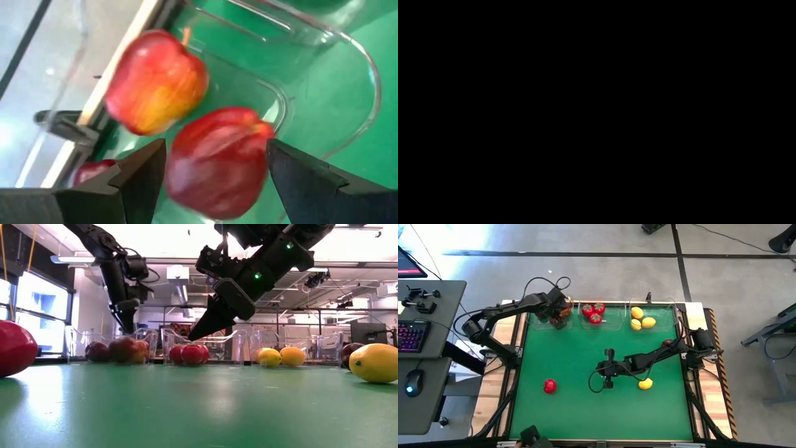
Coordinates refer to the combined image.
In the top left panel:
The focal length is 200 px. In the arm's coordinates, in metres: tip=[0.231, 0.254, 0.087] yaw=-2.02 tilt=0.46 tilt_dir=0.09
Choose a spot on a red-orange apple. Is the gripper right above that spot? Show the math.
Red-orange apple: at (156, 81)
Going straight down, the gripper lands at: (234, 136)
Gap right in the image ≈ -0.046 m
Gap up in the image ≈ 0.042 m
Image right, in the arm's axes = (cos(yaw), sin(yaw)) = (cos(-2.02), sin(-2.02)) = (-0.434, -0.901)
Image up, in the arm's axes = (-sin(yaw), cos(yaw)) = (0.901, -0.434)
Move = gap right × image right + gap up × image up = -0.046 × (-0.434, -0.901) + 0.042 × (0.901, -0.434) = (0.058, 0.023) m
New position = tip + move = (0.231, 0.254) + (0.058, 0.023) = (0.289, 0.277) m
Length of the move = √(0.058² + 0.023²) = 0.062 m
Lined up (within 0.02 m)? 0.062 ≥ 0.02, so no
